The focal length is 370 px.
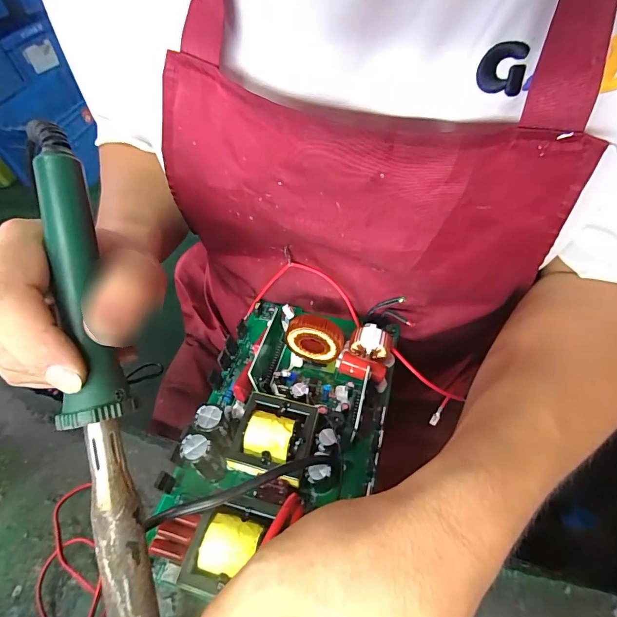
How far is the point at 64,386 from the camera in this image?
0.511 feet

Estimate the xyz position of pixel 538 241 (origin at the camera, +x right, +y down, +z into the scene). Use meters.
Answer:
(0.135, -0.039, 0.217)

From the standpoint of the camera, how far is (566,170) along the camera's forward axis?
169mm

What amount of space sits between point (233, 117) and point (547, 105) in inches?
5.70

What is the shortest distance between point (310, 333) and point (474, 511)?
148mm

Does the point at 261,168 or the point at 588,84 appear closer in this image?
the point at 588,84

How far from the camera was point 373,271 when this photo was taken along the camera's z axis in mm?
267

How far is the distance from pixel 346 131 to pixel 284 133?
0.102 feet

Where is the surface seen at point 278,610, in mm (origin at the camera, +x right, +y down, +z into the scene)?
(-11, 109, 134)

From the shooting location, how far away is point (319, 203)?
8.30 inches

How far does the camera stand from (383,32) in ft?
0.568

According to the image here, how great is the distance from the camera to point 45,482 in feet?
0.825

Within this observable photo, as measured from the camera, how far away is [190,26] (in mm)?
196

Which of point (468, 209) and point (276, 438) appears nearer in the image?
point (468, 209)

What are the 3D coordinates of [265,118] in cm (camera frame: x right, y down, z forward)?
(-2.1, -9.3, 18.0)

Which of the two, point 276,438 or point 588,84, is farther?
point 276,438

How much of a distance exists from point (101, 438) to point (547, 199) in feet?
0.795

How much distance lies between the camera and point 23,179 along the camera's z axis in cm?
211.7

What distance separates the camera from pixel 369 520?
14.3 centimetres

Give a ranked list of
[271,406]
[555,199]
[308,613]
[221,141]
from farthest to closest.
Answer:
[271,406]
[221,141]
[555,199]
[308,613]

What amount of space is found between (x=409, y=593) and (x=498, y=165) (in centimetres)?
17.6

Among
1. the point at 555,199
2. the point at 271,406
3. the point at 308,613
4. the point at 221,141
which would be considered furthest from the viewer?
the point at 271,406
